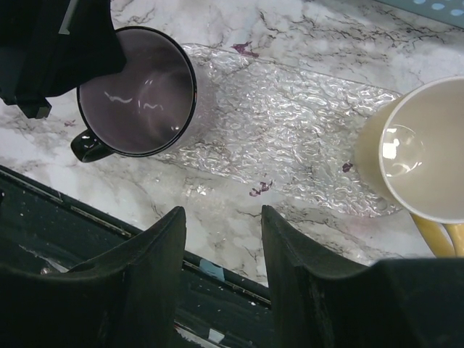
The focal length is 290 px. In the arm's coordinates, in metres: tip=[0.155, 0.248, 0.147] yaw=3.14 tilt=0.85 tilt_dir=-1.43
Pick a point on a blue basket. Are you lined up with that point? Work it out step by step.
Blue basket: at (446, 11)
Where the gripper would land, going straight down: (252, 191)
Error right in the picture: about 0.161 m
Error up in the picture: about 0.145 m
Picture right, in the arm's axes = (cos(yaw), sin(yaw)) = (cos(3.14), sin(3.14)) = (-1.000, 0.002)
Picture up, in the arm's axes = (-sin(yaw), cos(yaw)) = (-0.002, -1.000)
Move = error right * picture right + error up * picture up = 0.161 * (-1.000, 0.002) + 0.145 * (-0.002, -1.000) = (-0.161, -0.145) m
Target = tip + move = (0.155, 0.248) + (-0.161, -0.145) = (-0.006, 0.103) m
Length of the move = sqrt((-0.161)^2 + (-0.145)^2) = 0.217 m
Lined up (within 0.02 m)? 0.217 >= 0.02, so no
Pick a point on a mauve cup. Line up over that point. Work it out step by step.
Mauve cup: at (141, 112)
Where the gripper would land, going straight down: (252, 191)
Error right in the picture: about -0.102 m
Error up in the picture: about 0.079 m
Picture right, in the arm's axes = (cos(yaw), sin(yaw)) = (cos(3.14), sin(3.14)) = (-1.000, 0.002)
Picture up, in the arm's axes = (-sin(yaw), cos(yaw)) = (-0.002, -1.000)
Move = error right * picture right + error up * picture up = -0.102 * (-1.000, 0.002) + 0.079 * (-0.002, -1.000) = (0.102, -0.079) m
Target = tip + move = (0.155, 0.248) + (0.102, -0.079) = (0.257, 0.169) m
Length of the move = sqrt(0.102^2 + (-0.079)^2) = 0.129 m
Lined up already (within 0.02 m)? 0.129 >= 0.02, so no
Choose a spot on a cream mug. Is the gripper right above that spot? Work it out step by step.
Cream mug: at (409, 145)
Where the gripper would land, going straight down: (252, 191)
Error right in the picture: about 0.143 m
Error up in the picture: about 0.042 m
Picture right, in the arm's axes = (cos(yaw), sin(yaw)) = (cos(3.14), sin(3.14)) = (-1.000, 0.002)
Picture up, in the arm's axes = (-sin(yaw), cos(yaw)) = (-0.002, -1.000)
Move = error right * picture right + error up * picture up = 0.143 * (-1.000, 0.002) + 0.042 * (-0.002, -1.000) = (-0.143, -0.042) m
Target = tip + move = (0.155, 0.248) + (-0.143, -0.042) = (0.012, 0.206) m
Length of the move = sqrt((-0.143)^2 + (-0.042)^2) = 0.149 m
Lined up (within 0.02 m)? 0.149 >= 0.02, so no
